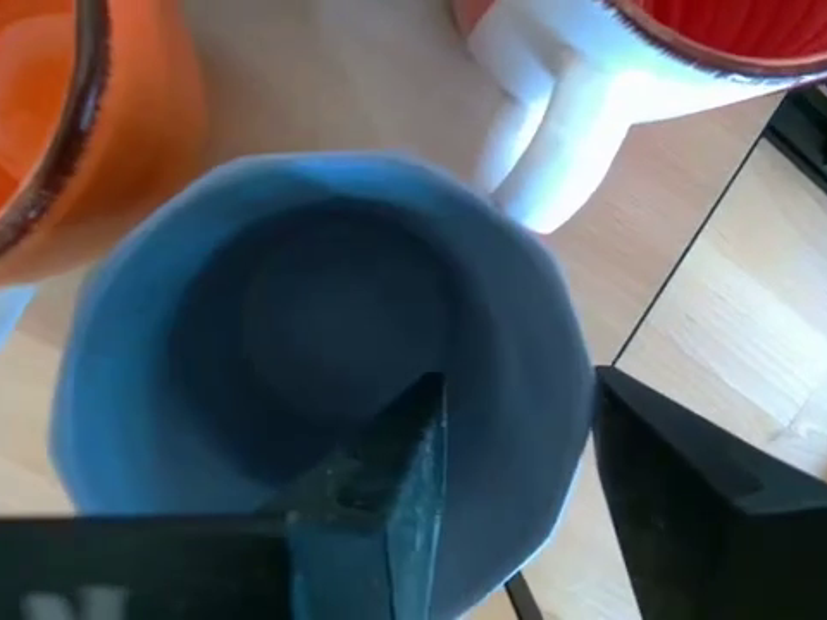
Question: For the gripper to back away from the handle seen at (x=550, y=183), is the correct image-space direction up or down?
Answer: down

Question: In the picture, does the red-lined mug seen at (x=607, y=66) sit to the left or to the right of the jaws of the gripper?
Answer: right

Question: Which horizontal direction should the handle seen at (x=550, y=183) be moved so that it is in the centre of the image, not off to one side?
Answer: left

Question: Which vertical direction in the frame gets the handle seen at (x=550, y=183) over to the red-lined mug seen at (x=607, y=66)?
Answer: up

